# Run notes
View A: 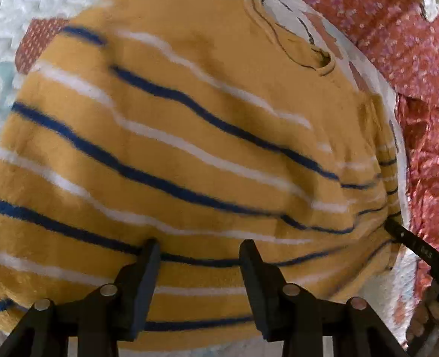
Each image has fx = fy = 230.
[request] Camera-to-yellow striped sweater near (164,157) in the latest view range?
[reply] approximately 12.3 cm
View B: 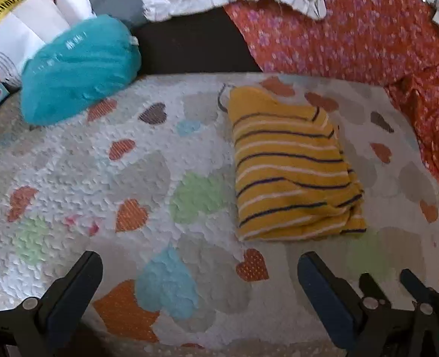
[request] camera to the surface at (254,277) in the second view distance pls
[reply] approximately 27.8 cm
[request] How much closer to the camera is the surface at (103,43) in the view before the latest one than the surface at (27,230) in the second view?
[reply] 20.4 cm
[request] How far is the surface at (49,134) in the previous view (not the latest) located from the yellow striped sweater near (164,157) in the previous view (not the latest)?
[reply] approximately 6.4 cm
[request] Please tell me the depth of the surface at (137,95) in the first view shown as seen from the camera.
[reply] approximately 12.0 cm
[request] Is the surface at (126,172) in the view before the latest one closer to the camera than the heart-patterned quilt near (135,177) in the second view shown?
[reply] yes
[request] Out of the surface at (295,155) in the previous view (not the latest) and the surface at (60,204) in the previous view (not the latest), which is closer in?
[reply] the surface at (60,204) in the previous view (not the latest)
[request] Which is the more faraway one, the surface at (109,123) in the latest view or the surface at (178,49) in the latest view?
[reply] the surface at (178,49) in the latest view
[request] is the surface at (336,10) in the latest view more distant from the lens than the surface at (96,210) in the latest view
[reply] yes
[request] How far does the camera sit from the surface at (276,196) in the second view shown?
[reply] approximately 30.0 cm
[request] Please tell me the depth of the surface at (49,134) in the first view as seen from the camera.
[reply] approximately 9.2 cm
